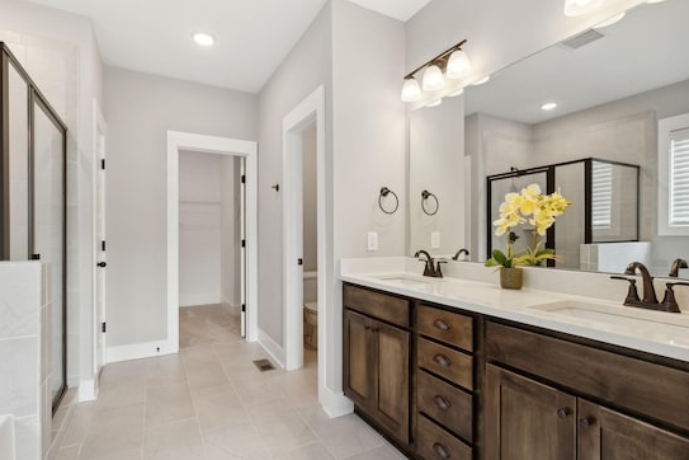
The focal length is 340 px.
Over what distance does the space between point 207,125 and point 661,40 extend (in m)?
3.37

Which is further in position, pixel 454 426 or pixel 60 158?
pixel 60 158

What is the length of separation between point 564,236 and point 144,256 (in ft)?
10.8

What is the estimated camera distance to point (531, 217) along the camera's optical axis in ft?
5.75

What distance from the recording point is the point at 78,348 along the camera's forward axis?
2.35 metres

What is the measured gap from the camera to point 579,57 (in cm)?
162

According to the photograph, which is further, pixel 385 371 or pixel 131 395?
pixel 131 395

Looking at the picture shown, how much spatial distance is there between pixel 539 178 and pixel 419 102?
39.5 inches

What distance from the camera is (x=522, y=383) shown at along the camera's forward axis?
120 centimetres

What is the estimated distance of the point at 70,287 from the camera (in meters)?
2.37

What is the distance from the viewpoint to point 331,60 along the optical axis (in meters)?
2.24

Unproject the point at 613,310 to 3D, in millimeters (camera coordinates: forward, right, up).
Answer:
(1350, 1026, -311)

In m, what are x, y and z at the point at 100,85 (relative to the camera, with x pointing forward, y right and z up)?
(2.90, -2.08, 1.22)

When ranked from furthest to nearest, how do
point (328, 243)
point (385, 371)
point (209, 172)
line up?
point (209, 172)
point (328, 243)
point (385, 371)

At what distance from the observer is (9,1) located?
226 centimetres

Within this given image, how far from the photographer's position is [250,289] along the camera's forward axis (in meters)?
3.63

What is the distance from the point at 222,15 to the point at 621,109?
247cm

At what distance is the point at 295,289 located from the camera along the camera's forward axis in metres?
2.93

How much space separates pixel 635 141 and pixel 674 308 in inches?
25.9

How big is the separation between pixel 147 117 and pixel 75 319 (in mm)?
1895

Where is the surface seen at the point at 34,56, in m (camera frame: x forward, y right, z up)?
(2.31, -2.12, 1.18)

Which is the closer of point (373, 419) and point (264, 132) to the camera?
point (373, 419)

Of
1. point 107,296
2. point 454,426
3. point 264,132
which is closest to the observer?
point 454,426
